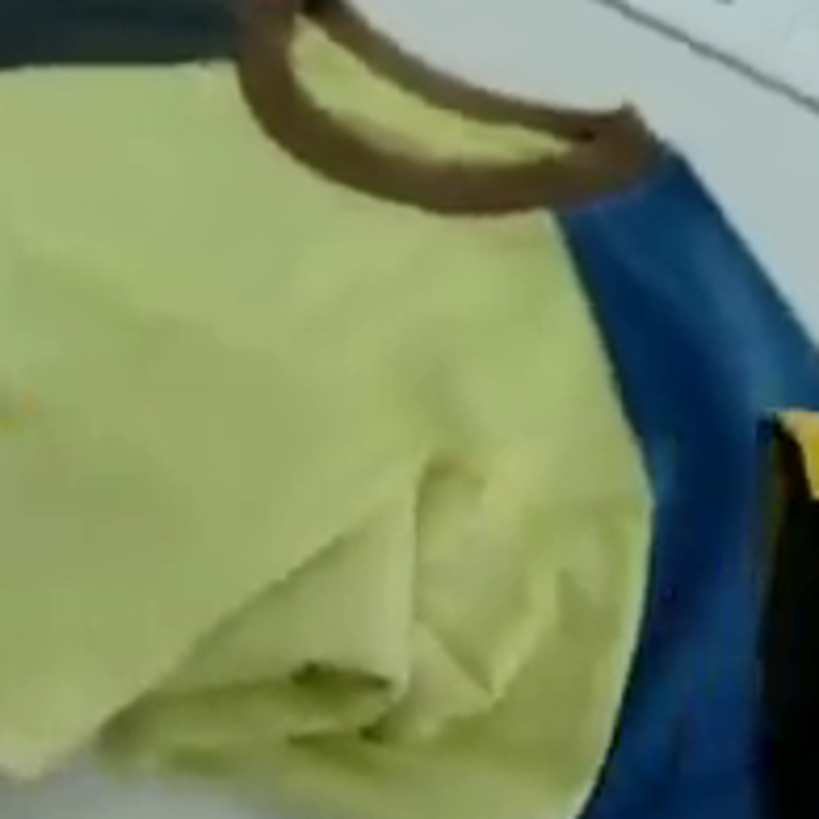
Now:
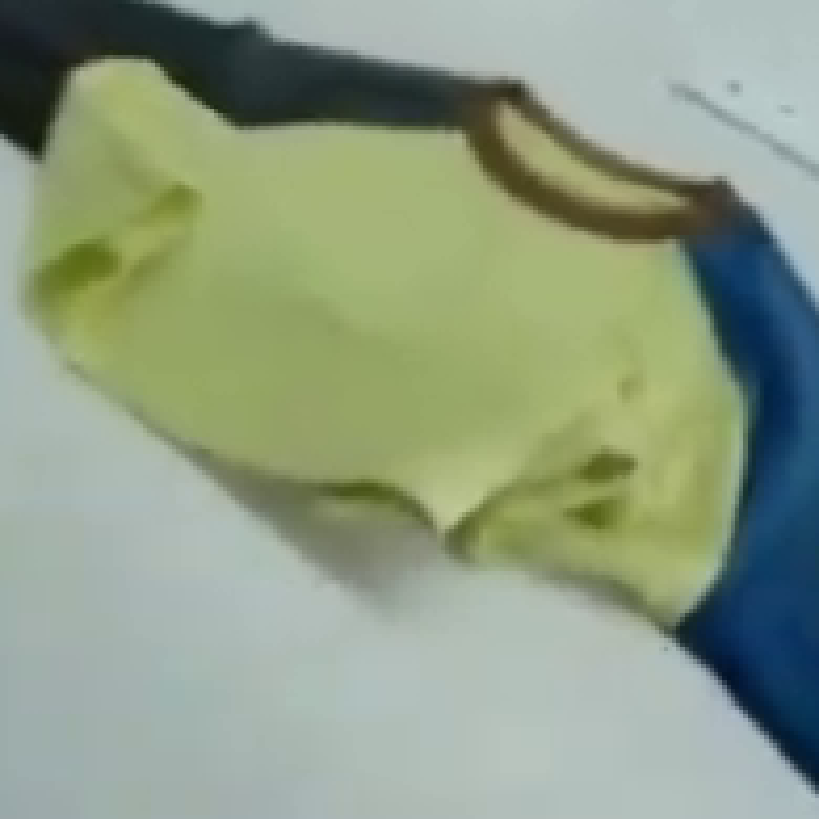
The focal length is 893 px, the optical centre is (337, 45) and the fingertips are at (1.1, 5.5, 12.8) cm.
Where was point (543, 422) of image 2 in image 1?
[281, 551]
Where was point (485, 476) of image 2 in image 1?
[159, 656]
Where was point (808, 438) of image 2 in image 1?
[746, 520]
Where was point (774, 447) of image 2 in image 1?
[699, 560]
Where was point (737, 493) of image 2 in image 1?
[631, 650]
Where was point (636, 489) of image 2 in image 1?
[433, 686]
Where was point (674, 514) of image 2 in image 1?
[514, 711]
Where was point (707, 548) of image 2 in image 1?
[563, 762]
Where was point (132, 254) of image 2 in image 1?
out of view
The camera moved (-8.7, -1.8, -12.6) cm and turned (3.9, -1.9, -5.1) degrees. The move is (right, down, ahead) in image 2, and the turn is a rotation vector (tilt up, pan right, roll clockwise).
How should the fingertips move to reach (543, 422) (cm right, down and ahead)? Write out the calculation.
Same point in image 1: (281, 551)
Lens distortion: too large to triangulate
Estimated depth ≈ 25.4 cm
Right of the camera ≈ 6.4 cm
Down from the camera ≈ 11.7 cm
Offset = (right, down, depth) − fingertips = (6.4, 11.7, 25.4) − (1.1, 5.5, 12.8) = (5.3, 6.2, 12.6) cm
If I closed now, would that point be between the fingertips? no
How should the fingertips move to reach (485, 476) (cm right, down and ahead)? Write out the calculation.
Same point in image 1: (159, 656)
Lens distortion: too large to triangulate
Estimated depth ≈ 23.4 cm
Right of the camera ≈ 4.3 cm
Down from the camera ≈ 12.5 cm
Offset = (right, down, depth) − fingertips = (4.3, 12.5, 23.4) − (1.1, 5.5, 12.8) = (3.2, 7.0, 10.6) cm
If I closed now, would that point be between the fingertips? no
